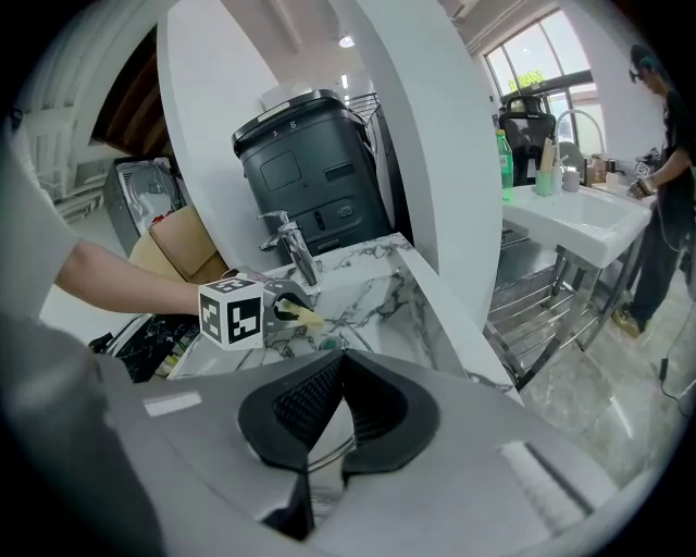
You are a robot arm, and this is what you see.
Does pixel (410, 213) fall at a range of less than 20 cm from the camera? no
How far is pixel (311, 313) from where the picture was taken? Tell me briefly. Measured from the camera, pixel (311, 313) is 31.0 cm away.
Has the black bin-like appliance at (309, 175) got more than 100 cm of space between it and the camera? no
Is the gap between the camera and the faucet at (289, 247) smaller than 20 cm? no
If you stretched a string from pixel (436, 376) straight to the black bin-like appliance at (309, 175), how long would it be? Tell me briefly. The Euclidean distance from pixel (436, 376) to the black bin-like appliance at (309, 175) measures 70.0 cm.
